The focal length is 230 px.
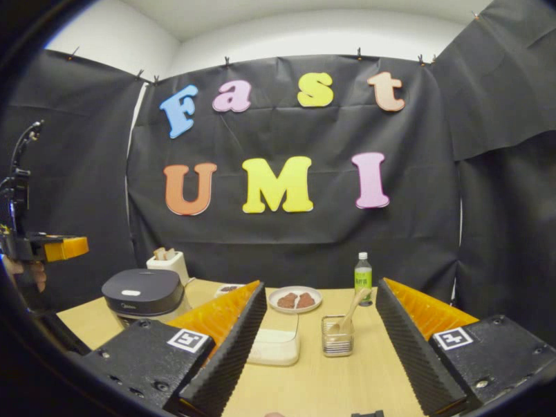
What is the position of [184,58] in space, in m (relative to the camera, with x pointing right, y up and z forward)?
(-0.940, 1.472, 1.419)

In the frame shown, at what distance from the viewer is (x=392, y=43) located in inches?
41.03

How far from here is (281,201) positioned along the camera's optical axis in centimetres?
112.8

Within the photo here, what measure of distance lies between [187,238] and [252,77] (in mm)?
1142

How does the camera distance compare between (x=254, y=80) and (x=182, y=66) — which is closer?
(x=254, y=80)

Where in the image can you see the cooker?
(142, 294)

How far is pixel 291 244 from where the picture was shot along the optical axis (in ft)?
3.600

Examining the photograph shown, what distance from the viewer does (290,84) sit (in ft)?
3.651

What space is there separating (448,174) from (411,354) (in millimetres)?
1146

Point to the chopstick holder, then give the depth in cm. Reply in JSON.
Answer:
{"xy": [336, 344], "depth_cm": 43.3}

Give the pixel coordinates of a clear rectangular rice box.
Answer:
[276,346]

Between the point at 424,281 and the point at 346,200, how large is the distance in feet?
2.095

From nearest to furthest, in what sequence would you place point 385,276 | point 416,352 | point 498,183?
point 416,352, point 498,183, point 385,276

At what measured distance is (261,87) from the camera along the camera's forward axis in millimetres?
1127

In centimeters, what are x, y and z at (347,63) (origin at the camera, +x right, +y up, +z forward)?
(38.4, 101.8, 104.8)

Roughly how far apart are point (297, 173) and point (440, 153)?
77.0 cm

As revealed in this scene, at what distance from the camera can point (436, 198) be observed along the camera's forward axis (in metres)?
0.888

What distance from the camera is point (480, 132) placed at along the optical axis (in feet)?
2.002

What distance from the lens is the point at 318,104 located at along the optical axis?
3.554ft

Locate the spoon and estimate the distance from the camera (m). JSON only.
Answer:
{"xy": [350, 310], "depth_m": 0.483}

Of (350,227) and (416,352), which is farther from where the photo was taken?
(350,227)
